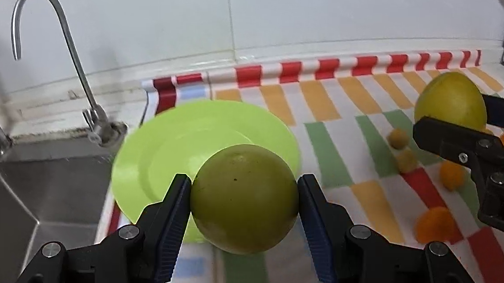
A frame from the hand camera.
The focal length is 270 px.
Does the width of the greenish-yellow round fruit near (243, 192) exceed 3 inches? Return a boolean.
false
Which one is deeper in the image, the lime-green plate near (179, 140) or the greenish-yellow round fruit near (243, 192)?
lime-green plate
